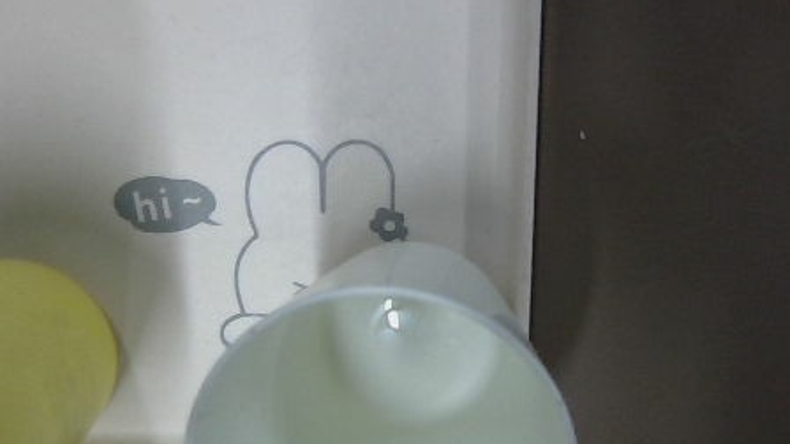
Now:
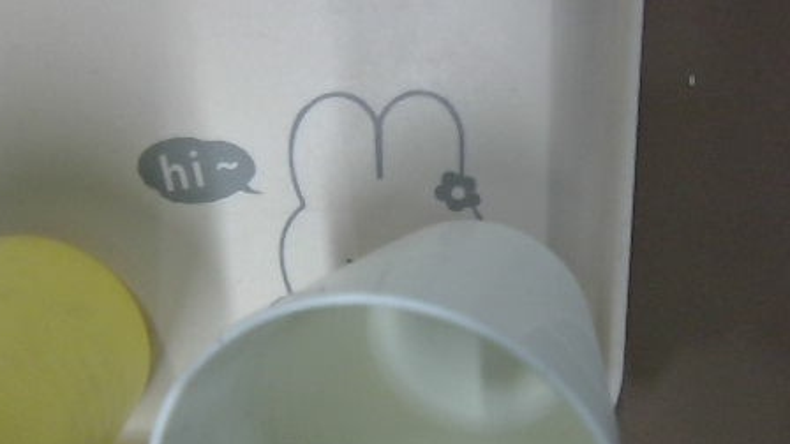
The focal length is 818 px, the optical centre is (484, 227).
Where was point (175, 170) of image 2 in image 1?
[146, 204]
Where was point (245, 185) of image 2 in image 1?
[207, 218]
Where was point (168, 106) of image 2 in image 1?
[142, 150]
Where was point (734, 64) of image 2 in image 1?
[616, 123]
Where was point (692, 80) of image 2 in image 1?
[582, 135]
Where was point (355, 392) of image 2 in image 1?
[297, 395]
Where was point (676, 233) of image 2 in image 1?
[572, 262]
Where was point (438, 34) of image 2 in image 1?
[373, 94]
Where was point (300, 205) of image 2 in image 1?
[254, 235]
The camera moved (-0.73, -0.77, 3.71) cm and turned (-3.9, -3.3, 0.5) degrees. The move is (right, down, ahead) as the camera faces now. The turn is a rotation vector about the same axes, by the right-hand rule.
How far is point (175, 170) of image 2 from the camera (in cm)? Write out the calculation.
In image 1: (146, 204)
Lens distortion: small
Without the rotation = (146, 204) rotated by (3.9, 3.3, -0.5) degrees = (198, 152)
Shift in x = 198 − 175 = 23 px
Pixels from centre = 198 − 484 = -286 px
Depth = (focal length × move right − pixels from centre × move ahead) ÷ shift = (818 × (-0.73) − (-286) × 3.71) ÷ 23 = (-597.14 − (-1061.06)) ÷ 23 = 463.92 ÷ 23 = 20.2 cm
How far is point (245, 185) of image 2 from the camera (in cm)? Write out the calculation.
In image 1: (207, 218)
Lens distortion: small
Without the rotation = (207, 218) rotated by (3.9, 3.3, -0.5) degrees = (258, 165)
Shift in y = 165 − 185 = -20 px
Pixels from centre = 165 − 227 = -62 px
Depth = (focal length × move down − pixels from centre × move ahead) ÷ shift = (818 × (-0.77) − (-62) × 3.71) ÷ (-20) = (-629.86 − (-230.02)) ÷ (-20) = -399.84 ÷ (-20) = 20.0 cm
